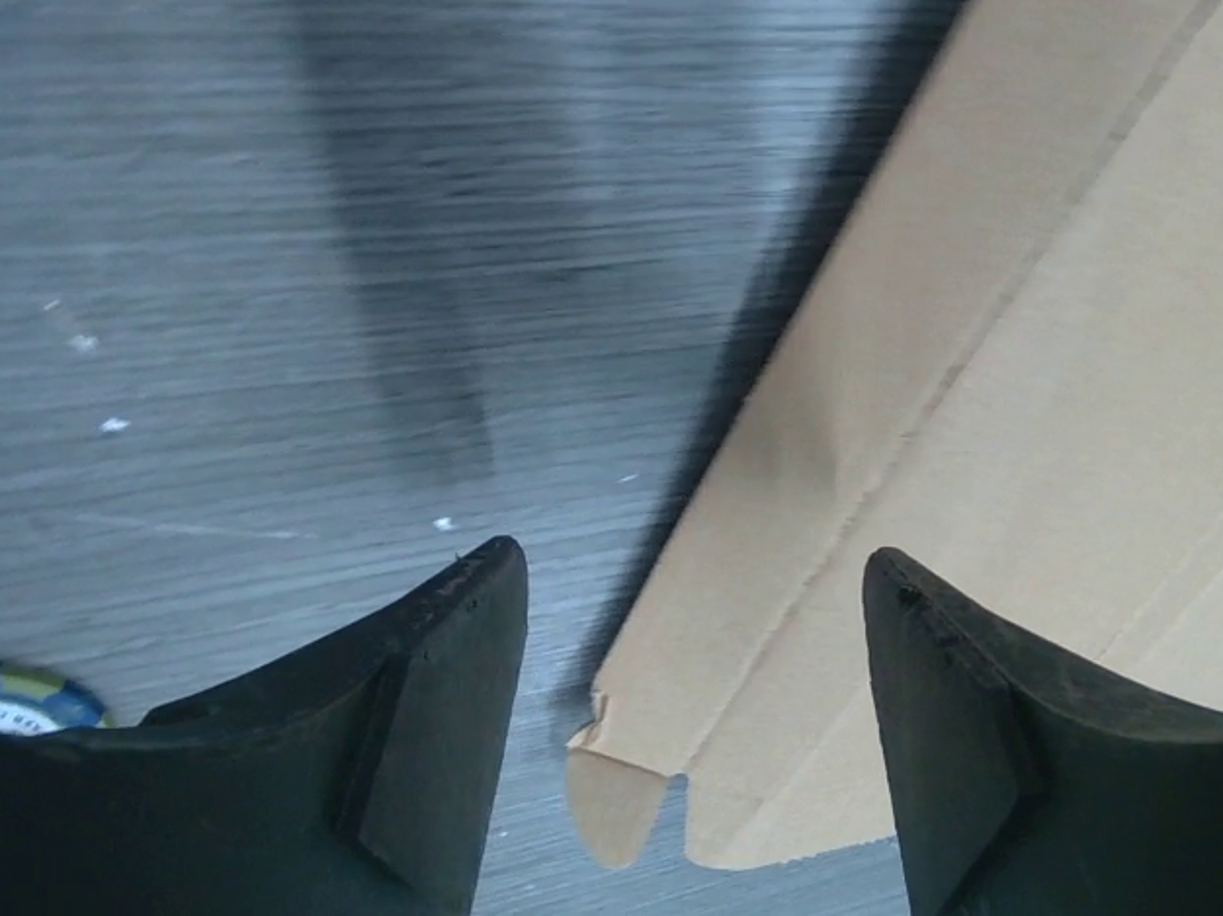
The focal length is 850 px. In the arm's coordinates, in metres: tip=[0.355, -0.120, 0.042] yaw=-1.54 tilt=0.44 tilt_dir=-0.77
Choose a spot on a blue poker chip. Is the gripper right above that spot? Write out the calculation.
Blue poker chip: at (18, 700)
Where the gripper would land: (649, 470)
Gap right in the picture ≈ -0.121 m
Gap up in the picture ≈ -0.025 m
Picture right, in the arm's axes = (cos(yaw), sin(yaw)) = (cos(-1.54), sin(-1.54)) = (0.031, -1.000)
Picture up, in the arm's axes = (-sin(yaw), cos(yaw)) = (1.000, 0.031)
Move = gap right * picture right + gap up * picture up = -0.121 * (0.031, -1.000) + (-0.025) * (1.000, 0.031) = (-0.029, 0.120) m
Target = tip + move = (0.355, -0.120) + (-0.029, 0.120) = (0.326, 0.000) m
Length of the move = sqrt((-0.029)^2 + 0.120^2) = 0.123 m
Lined up (within 0.02 m)? 0.123 >= 0.02, so no
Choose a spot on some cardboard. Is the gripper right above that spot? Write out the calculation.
Cardboard: at (1151, 364)
Where the gripper would land: (649, 470)
Gap right in the picture ≈ 0.121 m
Gap up in the picture ≈ 0.006 m
Picture right, in the arm's axes = (cos(yaw), sin(yaw)) = (cos(-1.54), sin(-1.54)) = (0.031, -1.000)
Picture up, in the arm's axes = (-sin(yaw), cos(yaw)) = (1.000, 0.031)
Move = gap right * picture right + gap up * picture up = 0.121 * (0.031, -1.000) + 0.006 * (1.000, 0.031) = (0.010, -0.121) m
Target = tip + move = (0.355, -0.120) + (0.010, -0.121) = (0.365, -0.241) m
Length of the move = sqrt(0.010^2 + (-0.121)^2) = 0.121 m
Lined up (within 0.02 m)? 0.121 >= 0.02, so no
